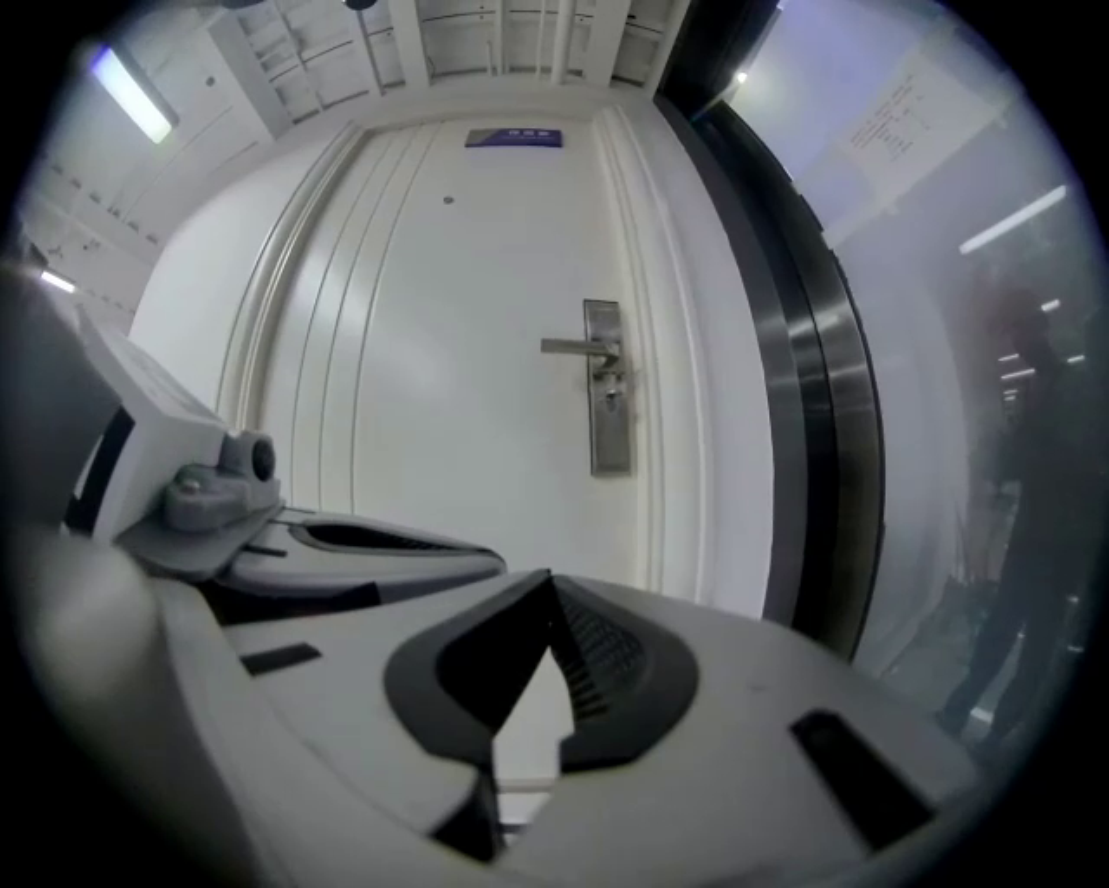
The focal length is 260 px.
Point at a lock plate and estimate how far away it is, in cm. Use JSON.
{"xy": [603, 408], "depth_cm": 43.9}
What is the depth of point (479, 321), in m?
0.446
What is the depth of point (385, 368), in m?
0.425
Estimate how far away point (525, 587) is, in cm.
9.1
